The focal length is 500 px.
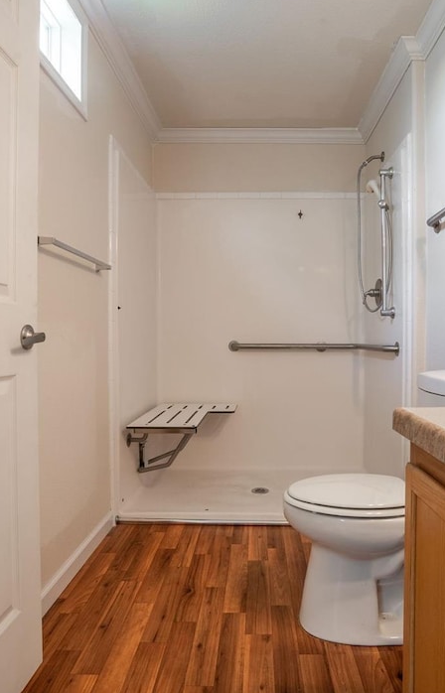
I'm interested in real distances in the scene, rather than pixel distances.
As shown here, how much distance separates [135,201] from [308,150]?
1.17m

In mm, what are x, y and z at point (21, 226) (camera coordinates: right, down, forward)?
(-482, -290, 1228)

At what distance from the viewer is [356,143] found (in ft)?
9.99

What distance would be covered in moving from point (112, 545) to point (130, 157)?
6.12 feet

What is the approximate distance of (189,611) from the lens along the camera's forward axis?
1619 millimetres

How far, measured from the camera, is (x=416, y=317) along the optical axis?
204cm

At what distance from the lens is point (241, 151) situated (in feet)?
10.2

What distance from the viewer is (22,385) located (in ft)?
4.10

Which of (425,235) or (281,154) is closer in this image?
(425,235)

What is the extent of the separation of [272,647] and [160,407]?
5.63ft

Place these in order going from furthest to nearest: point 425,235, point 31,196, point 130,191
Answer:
point 130,191 → point 425,235 → point 31,196

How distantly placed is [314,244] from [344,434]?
1197 millimetres

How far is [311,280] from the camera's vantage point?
3104mm

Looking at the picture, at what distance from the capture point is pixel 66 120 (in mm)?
1730

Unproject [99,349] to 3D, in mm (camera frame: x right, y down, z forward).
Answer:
(-512, 12, 2141)

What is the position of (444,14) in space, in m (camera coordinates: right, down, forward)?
(0.80, -1.20, 1.73)

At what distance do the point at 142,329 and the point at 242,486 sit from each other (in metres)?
1.05

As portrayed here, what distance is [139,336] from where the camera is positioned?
277 centimetres

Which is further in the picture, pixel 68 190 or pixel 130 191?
pixel 130 191

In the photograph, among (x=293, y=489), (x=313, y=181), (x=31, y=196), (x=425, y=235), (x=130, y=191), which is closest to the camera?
(x=31, y=196)

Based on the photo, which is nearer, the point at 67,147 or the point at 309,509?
the point at 309,509

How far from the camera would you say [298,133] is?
9.94 feet

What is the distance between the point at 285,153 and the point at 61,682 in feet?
9.27
